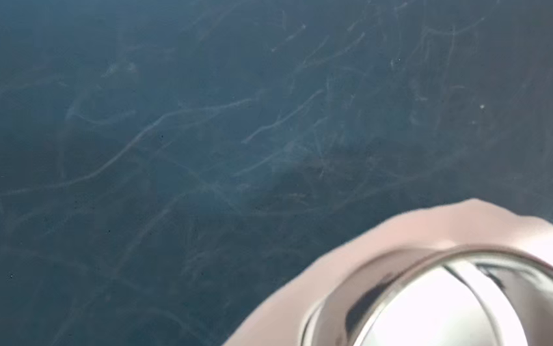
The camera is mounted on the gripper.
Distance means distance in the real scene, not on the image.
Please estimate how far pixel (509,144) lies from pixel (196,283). 0.114 m
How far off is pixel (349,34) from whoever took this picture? 0.142 m
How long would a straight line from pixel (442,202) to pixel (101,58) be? 0.113 m
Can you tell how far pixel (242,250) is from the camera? 0.132 m
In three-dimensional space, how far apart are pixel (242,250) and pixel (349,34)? 0.073 m
